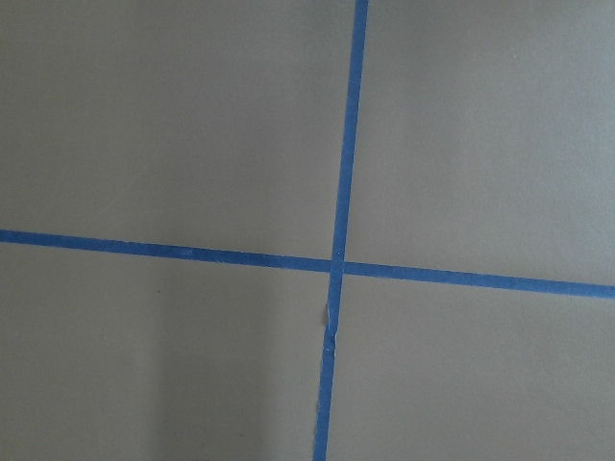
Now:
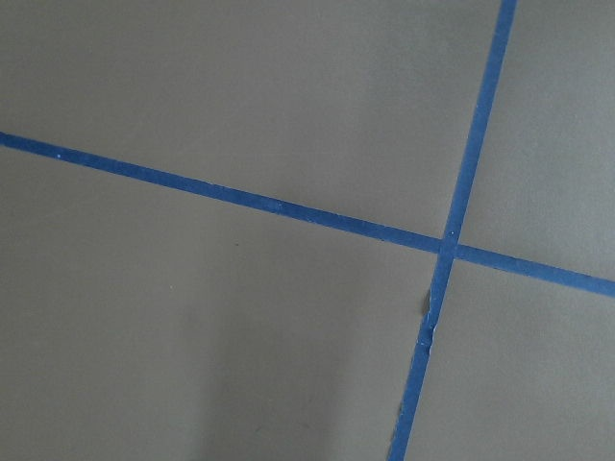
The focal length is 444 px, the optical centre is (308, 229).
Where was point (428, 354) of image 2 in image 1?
[333, 357]
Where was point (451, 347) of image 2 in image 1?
[351, 347]
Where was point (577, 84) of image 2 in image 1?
[420, 116]
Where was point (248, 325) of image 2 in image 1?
[179, 359]
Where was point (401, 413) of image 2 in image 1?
[318, 410]
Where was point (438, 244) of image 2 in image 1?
[328, 264]
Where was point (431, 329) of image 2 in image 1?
[333, 336]
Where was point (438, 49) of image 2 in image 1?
[304, 100]
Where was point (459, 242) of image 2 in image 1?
[345, 260]
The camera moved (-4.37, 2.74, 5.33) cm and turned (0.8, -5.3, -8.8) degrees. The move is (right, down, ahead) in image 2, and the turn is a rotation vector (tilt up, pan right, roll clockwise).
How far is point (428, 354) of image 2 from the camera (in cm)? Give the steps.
In image 1: (333, 357)
Lens distortion: small
With the camera's turn undone = (333, 357) rotated by (-0.8, 5.3, 8.8) degrees = (354, 370)
Shift in x = 354 − 428 = -74 px
Pixels from centre = 354 − 308 = 46 px
Depth = (focal length × move right − pixels from centre × move ahead) / shift = (444 × (-4.37) − 46 × 5.33) / (-74) = (-1940.28 − 245.18) / (-74) = -2185.46 / (-74) = 29.5 cm
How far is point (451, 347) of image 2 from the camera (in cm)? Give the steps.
In image 1: (351, 347)
Lens distortion: small
With the camera's turn undone = (351, 347) rotated by (-0.8, 5.3, 8.8) degrees = (374, 363)
Shift in x = 374 − 451 = -77 px
Pixels from centre = 374 − 308 = 66 px
Depth = (focal length × move right − pixels from centre × move ahead) / shift = (444 × (-4.37) − 66 × 5.33) / (-77) = (-1940.28 − 351.78) / (-77) = -2292.06 / (-77) = 29.8 cm
